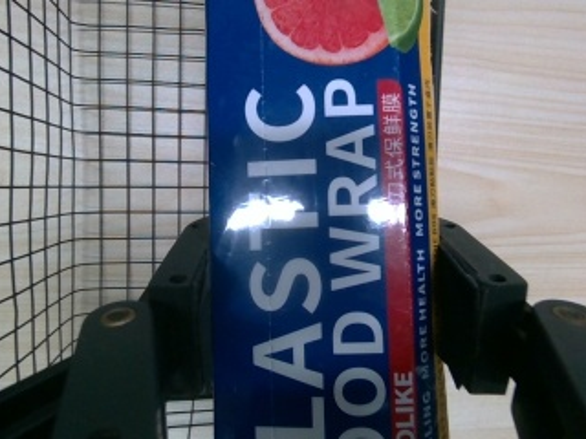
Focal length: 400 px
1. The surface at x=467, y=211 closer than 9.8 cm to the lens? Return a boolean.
False
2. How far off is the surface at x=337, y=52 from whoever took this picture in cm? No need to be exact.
7
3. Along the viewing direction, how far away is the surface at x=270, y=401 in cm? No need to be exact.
7
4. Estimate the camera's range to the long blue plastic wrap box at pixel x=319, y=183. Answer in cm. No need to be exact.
7
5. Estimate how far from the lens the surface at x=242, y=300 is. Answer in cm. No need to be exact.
7
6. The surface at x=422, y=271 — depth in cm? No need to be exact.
7
